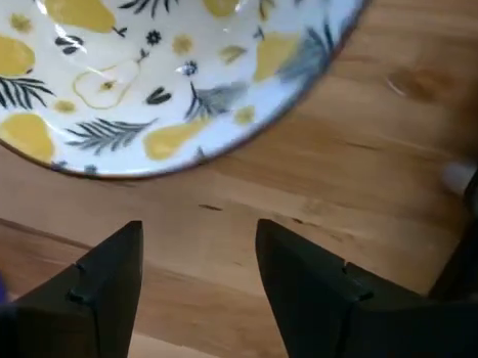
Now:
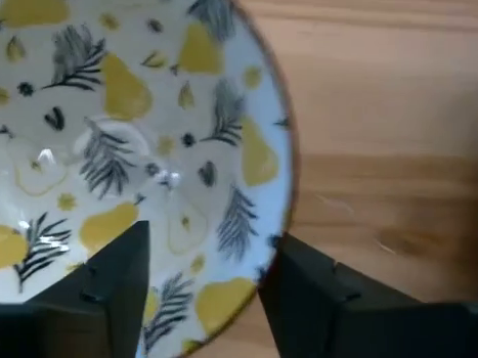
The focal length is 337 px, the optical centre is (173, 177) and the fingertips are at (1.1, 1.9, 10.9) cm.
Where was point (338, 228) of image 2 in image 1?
[352, 63]
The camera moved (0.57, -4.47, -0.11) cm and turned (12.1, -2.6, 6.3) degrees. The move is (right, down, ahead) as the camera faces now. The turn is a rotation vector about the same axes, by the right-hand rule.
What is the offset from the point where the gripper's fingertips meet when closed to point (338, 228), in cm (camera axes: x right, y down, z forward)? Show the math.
In image 1: (352, 63)
Lens distortion: small
Corrected for the turn = (352, 63) rotated by (-12.1, 2.6, -6.3) degrees = (352, 117)
Disparity in y = 117 - 228 = -111 px
Pixels from centre = 117 - 177 = -60 px
Depth = (focal length * move down - pixels from centre * move ahead) / disparity = (337 * (-4.47) - (-60) * (-0.11)) / (-111) = (-1506.39 - 6.6) / (-111) = -1512.99 / (-111) = 13.6 cm
Right of the camera = (x - centre x) * depth / focal length = (338 - 173) * 13.6 / 337 = 6.7 cm
Down from the camera = (y - centre y) * depth / focal length = (228 - 177) * 13.6 / 337 = 2.1 cm
From the fingertips = (right, down, depth) - fingertips = (6.7, 2.1, 13.6) - (1.1, 1.9, 10.9) = (5.6, 0.2, 2.7) cm
Between the fingers? no
